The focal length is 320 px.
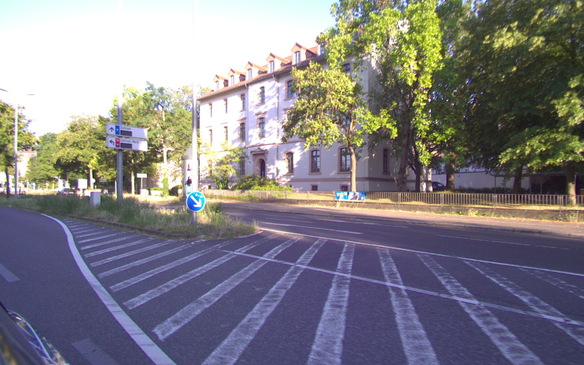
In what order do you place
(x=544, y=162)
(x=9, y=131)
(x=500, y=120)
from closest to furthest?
(x=544, y=162) → (x=500, y=120) → (x=9, y=131)

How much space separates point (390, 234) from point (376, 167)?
19.4 m

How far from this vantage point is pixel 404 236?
32.5ft

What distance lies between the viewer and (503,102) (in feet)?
54.0

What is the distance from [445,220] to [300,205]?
39.9 ft

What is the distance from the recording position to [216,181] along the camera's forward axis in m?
34.8

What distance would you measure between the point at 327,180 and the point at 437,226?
1733cm

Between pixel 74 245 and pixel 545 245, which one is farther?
pixel 545 245

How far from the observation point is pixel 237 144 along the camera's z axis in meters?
39.9

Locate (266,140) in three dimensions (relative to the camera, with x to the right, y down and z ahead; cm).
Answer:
(-280, -456, 3566)

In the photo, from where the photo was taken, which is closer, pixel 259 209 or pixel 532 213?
pixel 532 213

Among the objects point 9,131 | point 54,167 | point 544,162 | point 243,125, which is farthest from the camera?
point 54,167

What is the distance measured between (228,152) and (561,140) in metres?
27.8

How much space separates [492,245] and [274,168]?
2762cm

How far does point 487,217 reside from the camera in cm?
1558

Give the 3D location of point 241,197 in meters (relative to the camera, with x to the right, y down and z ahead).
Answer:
(-5.02, 1.40, 31.35)

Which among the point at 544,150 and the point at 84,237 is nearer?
the point at 84,237

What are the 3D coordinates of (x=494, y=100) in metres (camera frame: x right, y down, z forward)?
(12.79, -5.01, 20.13)

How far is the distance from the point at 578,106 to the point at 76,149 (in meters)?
69.2

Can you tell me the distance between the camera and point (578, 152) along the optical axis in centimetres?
1379

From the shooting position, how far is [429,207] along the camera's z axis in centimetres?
1816

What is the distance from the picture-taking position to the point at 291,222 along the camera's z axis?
13945 mm

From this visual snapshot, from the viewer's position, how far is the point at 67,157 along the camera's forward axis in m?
58.7
